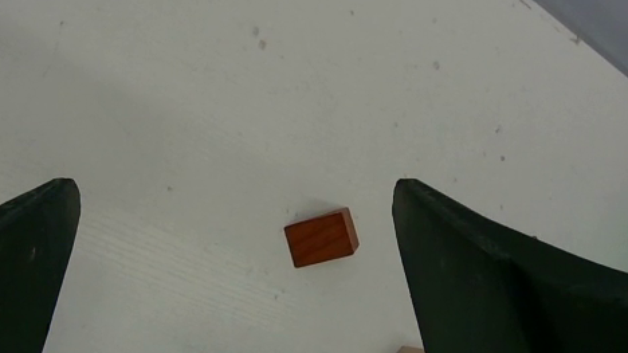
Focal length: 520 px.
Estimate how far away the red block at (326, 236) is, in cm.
36.7
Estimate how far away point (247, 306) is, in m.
0.343
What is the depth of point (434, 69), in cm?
48.5
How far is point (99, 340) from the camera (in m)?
0.297
